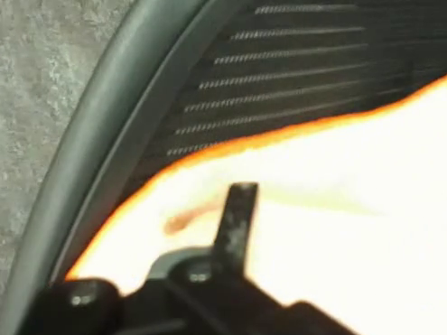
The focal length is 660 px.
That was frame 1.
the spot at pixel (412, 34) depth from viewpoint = 336 millimetres
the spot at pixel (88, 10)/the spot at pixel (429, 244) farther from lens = the spot at pixel (88, 10)
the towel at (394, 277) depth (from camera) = 246 millimetres
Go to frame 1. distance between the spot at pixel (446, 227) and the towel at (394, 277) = 39 millimetres
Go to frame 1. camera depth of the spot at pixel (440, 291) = 242 millimetres
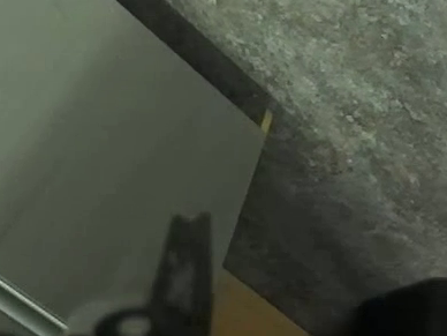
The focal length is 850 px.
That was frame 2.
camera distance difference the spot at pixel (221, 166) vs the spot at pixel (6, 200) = 359 millimetres
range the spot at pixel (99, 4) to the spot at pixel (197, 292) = 1463 millimetres
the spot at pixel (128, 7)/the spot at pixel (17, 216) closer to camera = the spot at pixel (17, 216)
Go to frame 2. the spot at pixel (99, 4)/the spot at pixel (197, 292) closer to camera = the spot at pixel (197, 292)
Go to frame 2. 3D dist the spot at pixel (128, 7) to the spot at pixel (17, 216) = 621 millimetres
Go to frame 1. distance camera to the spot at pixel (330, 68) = 296 millimetres
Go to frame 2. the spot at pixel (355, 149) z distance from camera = 1823 millimetres
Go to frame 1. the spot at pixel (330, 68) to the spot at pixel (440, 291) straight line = 111 millimetres
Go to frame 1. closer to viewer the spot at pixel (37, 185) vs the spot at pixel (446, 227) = the spot at pixel (446, 227)
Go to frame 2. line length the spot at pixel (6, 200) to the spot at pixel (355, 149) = 840 millimetres
